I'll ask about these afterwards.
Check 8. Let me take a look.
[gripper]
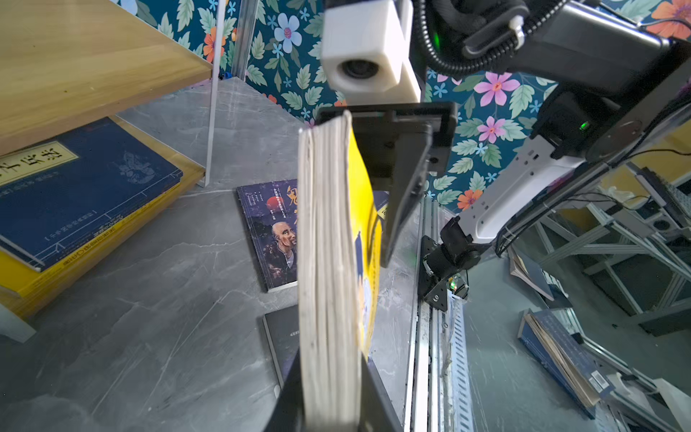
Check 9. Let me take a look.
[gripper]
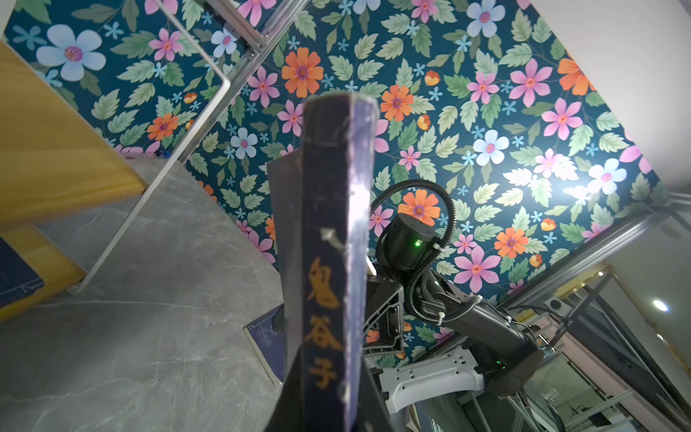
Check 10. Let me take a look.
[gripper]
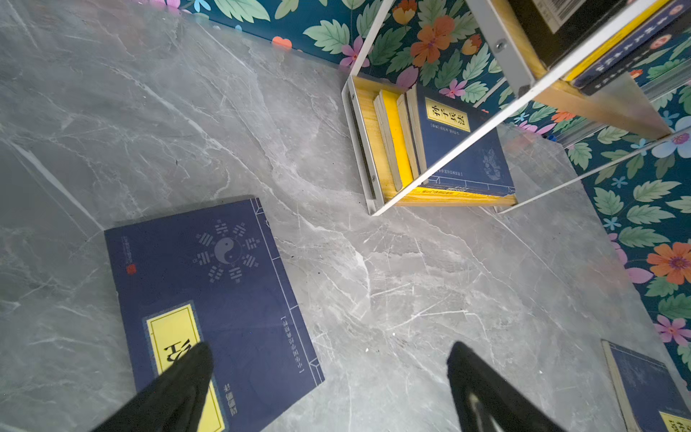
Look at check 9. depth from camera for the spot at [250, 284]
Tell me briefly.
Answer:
Around 625 millimeters.
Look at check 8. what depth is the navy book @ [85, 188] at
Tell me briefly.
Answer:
Depth: 289 millimeters.
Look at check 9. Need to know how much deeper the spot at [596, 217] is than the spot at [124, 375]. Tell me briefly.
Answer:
Around 331 millimeters deeper.
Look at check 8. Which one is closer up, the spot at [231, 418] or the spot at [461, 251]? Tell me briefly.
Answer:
Closer: the spot at [231, 418]
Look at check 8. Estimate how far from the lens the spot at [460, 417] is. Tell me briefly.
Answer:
About 394 millimeters from the camera.
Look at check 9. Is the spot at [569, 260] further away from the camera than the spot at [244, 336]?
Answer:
yes
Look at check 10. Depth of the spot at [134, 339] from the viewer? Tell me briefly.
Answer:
The spot at [134, 339] sits about 177 millimeters away.
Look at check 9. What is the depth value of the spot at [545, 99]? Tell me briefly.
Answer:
The camera is 613 millimeters from the spot at [545, 99].
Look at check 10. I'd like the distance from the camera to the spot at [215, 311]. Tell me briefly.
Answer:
Around 211 millimeters.
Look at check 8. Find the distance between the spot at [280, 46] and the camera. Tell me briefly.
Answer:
About 733 millimeters.
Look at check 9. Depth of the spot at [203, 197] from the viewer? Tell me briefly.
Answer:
Somewhere near 709 millimeters.
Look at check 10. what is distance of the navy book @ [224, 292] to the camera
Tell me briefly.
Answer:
Maybe 220 millimeters.
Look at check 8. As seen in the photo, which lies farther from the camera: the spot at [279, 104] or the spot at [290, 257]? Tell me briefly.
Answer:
I'd go with the spot at [279, 104].
